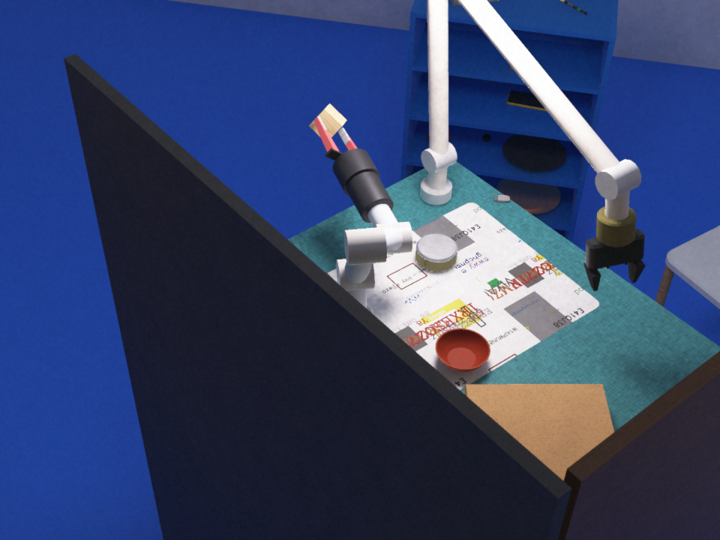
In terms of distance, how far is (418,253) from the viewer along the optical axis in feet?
6.902

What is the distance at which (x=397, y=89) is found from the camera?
4.251 metres

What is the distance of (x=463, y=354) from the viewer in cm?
194.7

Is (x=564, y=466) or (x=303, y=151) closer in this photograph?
(x=564, y=466)

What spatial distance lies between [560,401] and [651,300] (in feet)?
1.241

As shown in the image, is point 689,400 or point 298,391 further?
point 298,391

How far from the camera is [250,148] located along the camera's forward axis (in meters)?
3.947

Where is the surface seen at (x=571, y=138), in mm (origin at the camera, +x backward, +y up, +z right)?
(-1795, 227, 364)

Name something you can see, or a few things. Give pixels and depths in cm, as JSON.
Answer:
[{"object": "bowl", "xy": [462, 349], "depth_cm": 195.5}, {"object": "can", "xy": [436, 253], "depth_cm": 210.1}]

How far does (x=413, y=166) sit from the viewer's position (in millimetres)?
3570

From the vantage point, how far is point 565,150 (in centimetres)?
333.9

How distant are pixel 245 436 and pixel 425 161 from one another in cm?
78.5

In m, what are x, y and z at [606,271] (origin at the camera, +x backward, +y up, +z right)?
(-2.122, -0.004, 0.502)

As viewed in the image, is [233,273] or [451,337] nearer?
[233,273]

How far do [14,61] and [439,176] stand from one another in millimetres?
2750

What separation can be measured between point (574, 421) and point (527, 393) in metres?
0.094

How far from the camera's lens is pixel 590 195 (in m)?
3.786

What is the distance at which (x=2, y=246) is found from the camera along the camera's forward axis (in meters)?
3.531
